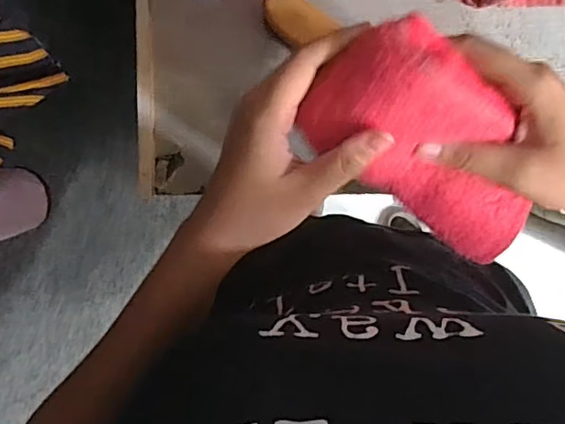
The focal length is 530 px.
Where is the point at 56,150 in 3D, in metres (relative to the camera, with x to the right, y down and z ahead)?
(-0.274, -0.076, 0.617)

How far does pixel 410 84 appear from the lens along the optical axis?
0.251 meters

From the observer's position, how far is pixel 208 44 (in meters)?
0.479

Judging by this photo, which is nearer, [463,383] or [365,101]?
[463,383]

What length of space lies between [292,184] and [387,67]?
0.077m

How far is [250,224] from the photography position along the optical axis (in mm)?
288

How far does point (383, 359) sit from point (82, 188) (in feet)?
1.795

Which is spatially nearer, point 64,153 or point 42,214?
point 42,214

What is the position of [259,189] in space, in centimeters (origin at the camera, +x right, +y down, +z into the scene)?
(-1.3, -1.3, 28.1)

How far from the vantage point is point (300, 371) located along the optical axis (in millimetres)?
235

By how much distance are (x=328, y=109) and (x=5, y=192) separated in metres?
0.238

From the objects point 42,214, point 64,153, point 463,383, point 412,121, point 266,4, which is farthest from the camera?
point 64,153

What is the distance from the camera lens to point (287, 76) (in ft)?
0.887

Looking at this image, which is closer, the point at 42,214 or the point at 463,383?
the point at 463,383

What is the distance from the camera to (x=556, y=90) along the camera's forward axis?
27.6 centimetres

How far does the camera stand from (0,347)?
533mm

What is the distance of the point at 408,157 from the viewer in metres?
0.290

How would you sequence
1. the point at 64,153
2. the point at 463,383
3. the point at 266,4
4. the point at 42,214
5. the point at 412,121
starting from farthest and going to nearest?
the point at 64,153
the point at 266,4
the point at 42,214
the point at 412,121
the point at 463,383

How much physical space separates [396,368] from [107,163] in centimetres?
60.6

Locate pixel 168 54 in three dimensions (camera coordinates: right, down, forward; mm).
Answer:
(-108, -150, 477)

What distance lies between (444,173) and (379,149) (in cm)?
5.6

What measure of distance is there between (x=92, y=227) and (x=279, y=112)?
0.518 metres

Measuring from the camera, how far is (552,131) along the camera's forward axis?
0.278 m
